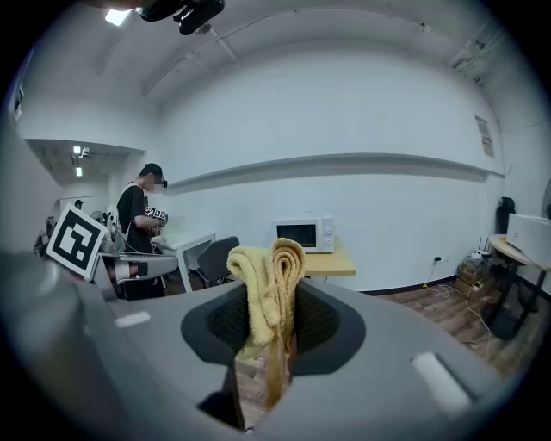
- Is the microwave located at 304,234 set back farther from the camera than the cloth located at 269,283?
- Yep
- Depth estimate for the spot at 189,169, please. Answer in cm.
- Around 149.7 centimetres
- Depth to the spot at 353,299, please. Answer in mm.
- Around 66 millimetres
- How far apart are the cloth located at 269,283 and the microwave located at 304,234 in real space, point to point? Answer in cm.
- Around 81.7 centimetres
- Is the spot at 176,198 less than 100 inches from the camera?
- Yep
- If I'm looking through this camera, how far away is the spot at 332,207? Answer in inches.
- Around 47.2 inches
